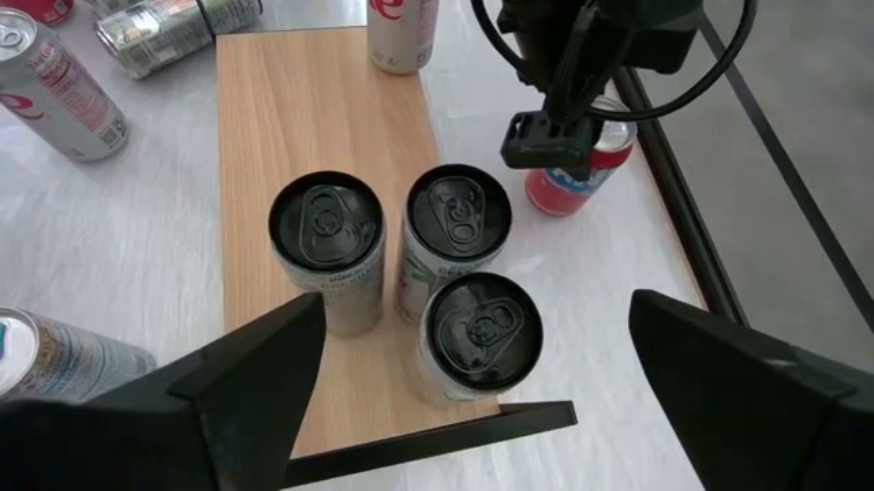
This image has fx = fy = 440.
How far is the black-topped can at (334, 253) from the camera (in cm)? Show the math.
True size ≈ 5.1 cm
Edges: (279, 253), (384, 253)
Size in pixels = 384 − 279 = 105 px
Distance = focal length × true size / size in pixels = 440 × 5.1 / 105 = 21.4 cm
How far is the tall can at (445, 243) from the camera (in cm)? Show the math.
True size ≈ 4.9 cm
Edges: (407, 196), (468, 271)
Size in pixels = √((468 − 407)² + (271 − 196)²) = 97 px
Distance = focal length × true size / size in pixels = 440 × 4.9 / 97 = 22.2 cm
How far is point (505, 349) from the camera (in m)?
0.20
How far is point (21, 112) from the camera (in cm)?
34.6
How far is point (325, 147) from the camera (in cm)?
40.7
